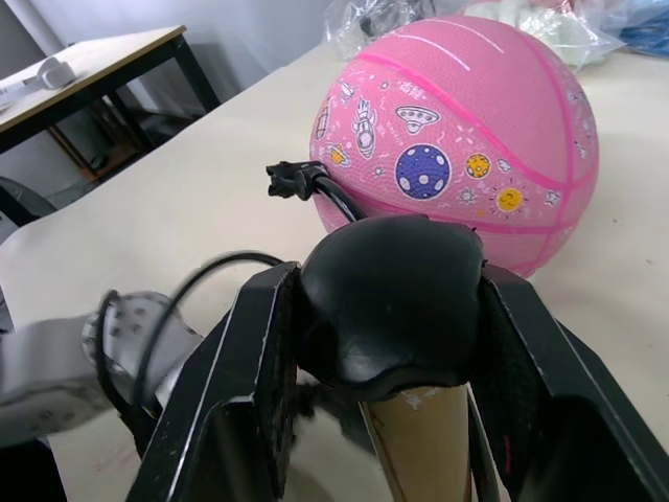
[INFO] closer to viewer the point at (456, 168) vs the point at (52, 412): the point at (456, 168)
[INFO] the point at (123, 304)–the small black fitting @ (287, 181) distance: 13 cm
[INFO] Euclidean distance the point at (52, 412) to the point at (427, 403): 25 cm
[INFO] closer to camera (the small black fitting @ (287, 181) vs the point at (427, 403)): the point at (427, 403)
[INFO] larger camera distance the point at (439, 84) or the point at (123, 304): the point at (123, 304)
